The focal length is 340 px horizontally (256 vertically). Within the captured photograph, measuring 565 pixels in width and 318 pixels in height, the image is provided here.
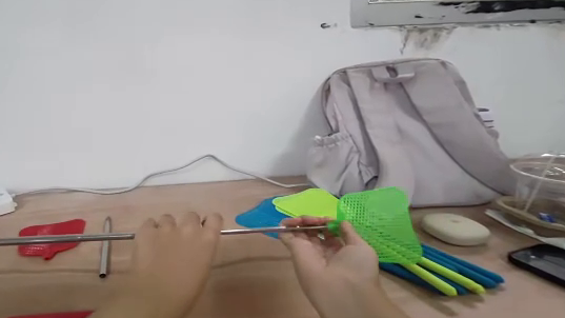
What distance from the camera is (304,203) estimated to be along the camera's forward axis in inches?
26.57

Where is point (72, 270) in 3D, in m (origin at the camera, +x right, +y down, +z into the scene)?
(-0.283, 0.206, 0.442)

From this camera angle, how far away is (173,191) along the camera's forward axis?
70.9 cm

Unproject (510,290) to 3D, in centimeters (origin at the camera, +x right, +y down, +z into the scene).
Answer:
(23.6, 18.4, 53.4)

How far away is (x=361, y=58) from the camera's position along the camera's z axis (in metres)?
0.794

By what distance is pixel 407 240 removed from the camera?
48.6cm

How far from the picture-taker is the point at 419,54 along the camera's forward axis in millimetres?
866

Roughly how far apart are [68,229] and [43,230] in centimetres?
4.4

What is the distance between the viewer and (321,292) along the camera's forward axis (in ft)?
1.066

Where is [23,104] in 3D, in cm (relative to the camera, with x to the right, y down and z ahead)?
(-49.0, -12.6, 52.6)

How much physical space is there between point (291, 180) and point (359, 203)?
0.362 meters

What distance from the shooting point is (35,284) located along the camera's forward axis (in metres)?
0.406

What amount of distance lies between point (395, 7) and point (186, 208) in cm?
75.6

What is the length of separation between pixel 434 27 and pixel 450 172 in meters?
0.425

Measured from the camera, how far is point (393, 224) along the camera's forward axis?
1.567ft

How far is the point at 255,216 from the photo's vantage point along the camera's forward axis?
2.070ft

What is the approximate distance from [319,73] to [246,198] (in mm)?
379

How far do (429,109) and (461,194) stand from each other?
20.5cm
